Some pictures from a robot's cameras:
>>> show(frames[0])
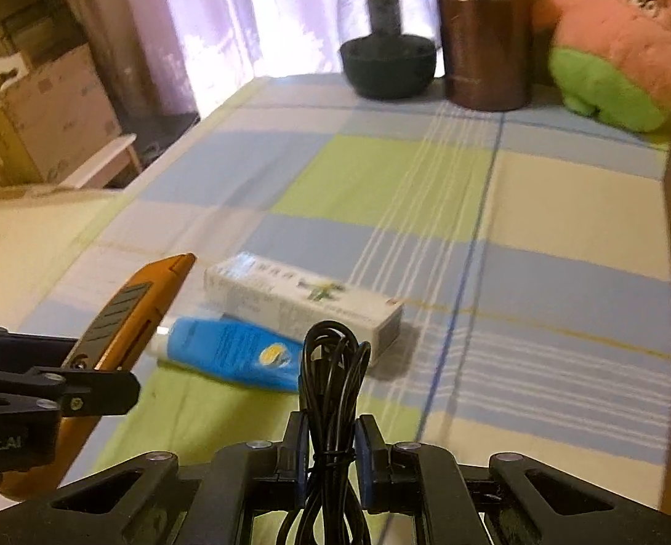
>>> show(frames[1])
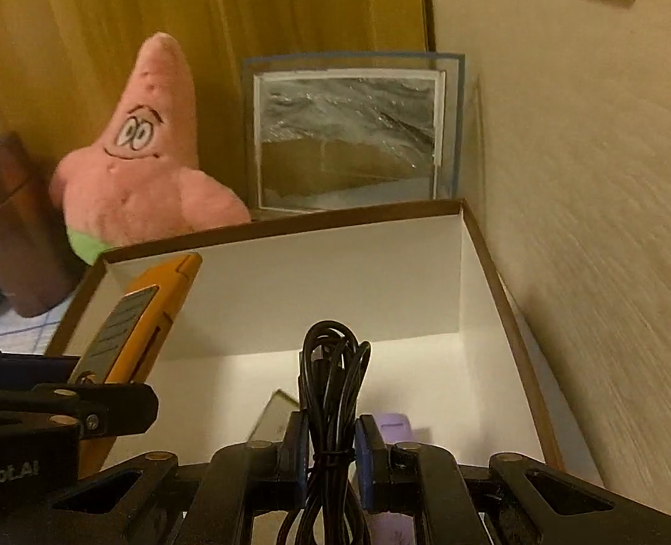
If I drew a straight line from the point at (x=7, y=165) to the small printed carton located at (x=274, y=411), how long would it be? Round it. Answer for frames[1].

38 cm

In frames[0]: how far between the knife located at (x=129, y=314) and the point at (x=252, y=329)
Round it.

10 cm

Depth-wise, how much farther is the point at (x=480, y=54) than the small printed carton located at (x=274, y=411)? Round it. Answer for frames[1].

10 cm

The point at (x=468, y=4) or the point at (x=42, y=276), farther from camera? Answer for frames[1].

the point at (x=42, y=276)

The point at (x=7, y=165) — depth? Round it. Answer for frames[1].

38 cm

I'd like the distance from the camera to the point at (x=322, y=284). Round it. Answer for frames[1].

31 cm

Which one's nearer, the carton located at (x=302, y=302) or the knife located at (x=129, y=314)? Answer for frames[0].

the knife

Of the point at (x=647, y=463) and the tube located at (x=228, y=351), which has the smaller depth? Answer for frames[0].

the point at (x=647, y=463)

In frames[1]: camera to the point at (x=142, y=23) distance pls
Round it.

39 cm

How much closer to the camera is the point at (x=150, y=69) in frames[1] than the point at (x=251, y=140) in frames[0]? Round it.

14 cm

